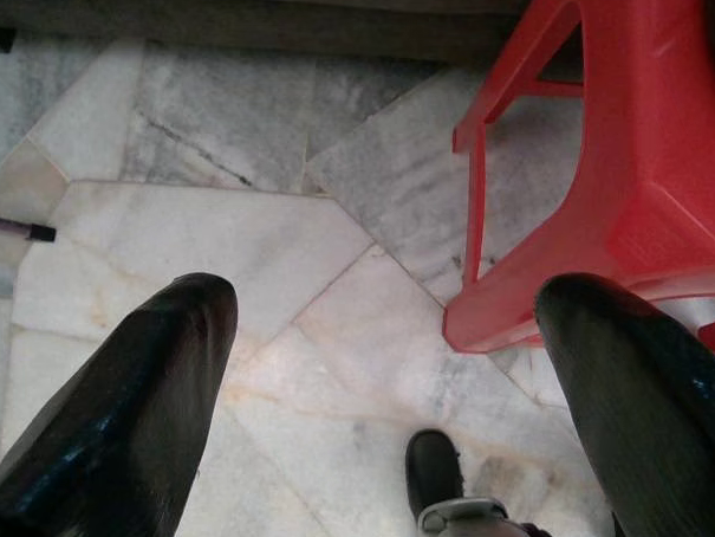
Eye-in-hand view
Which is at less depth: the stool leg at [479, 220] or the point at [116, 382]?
the point at [116, 382]
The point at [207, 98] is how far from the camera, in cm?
around 74.1 cm
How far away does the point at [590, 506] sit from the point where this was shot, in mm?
around 605 mm
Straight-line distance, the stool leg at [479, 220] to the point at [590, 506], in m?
around 0.391 m
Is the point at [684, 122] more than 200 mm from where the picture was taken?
yep
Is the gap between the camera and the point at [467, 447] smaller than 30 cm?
nope
